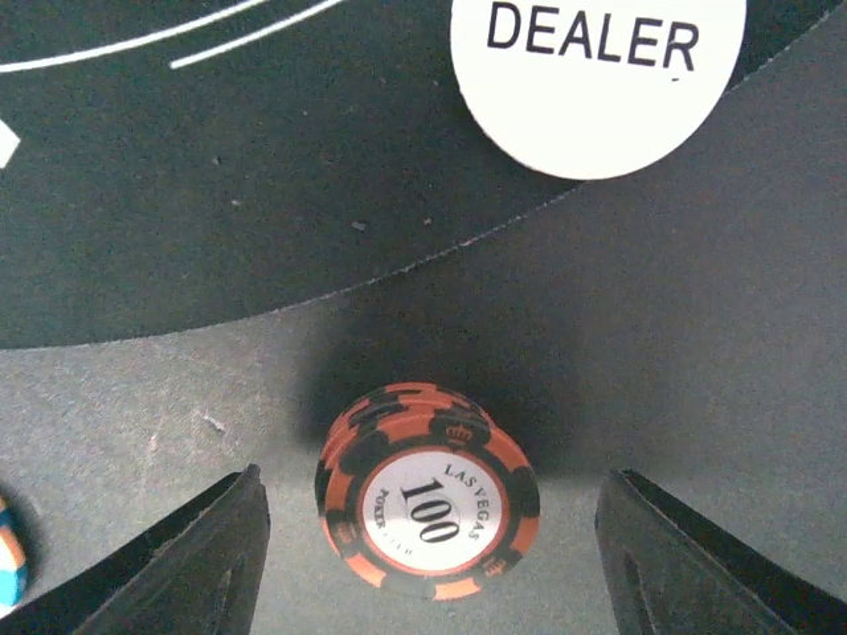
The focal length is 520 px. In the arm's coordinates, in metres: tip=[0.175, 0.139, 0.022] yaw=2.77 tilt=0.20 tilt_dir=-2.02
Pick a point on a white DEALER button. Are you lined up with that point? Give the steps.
White DEALER button: pixel (596, 73)
Where the gripper would land: (433, 499)
Error right in the picture ≈ 0.028 m
Error up in the picture ≈ 0.074 m
Picture right, in the arm's axes = (cos(yaw), sin(yaw)) = (cos(2.77), sin(2.77)) = (-0.932, 0.363)
Picture up, in the arm's axes = (-sin(yaw), cos(yaw)) = (-0.363, -0.932)
Move = error right × picture right + error up × picture up = 0.028 × (-0.932, 0.363) + 0.074 × (-0.363, -0.932) = (-0.053, -0.059) m
New position = tip + move = (0.175, 0.139) + (-0.053, -0.059) = (0.122, 0.080) m
Distance to move = √((-0.053)² + (-0.059)²) = 0.079 m
Lined up (within 0.02 m)? 0.079 ≥ 0.02, so no
